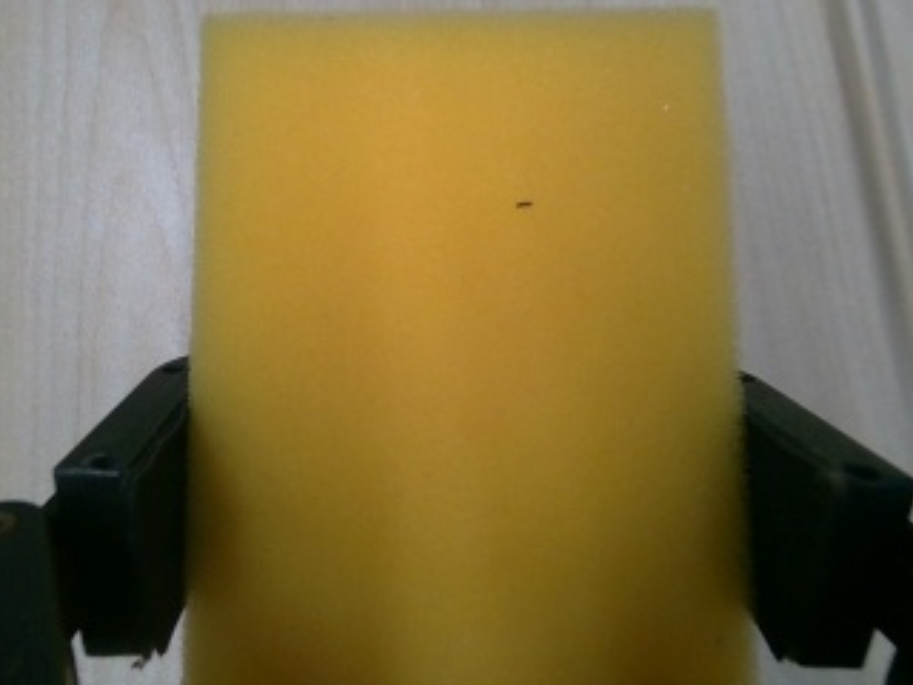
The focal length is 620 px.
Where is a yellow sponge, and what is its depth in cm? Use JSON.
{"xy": [466, 483], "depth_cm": 7.3}
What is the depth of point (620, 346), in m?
0.073
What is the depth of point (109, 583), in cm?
6.7
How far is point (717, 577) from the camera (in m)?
0.074
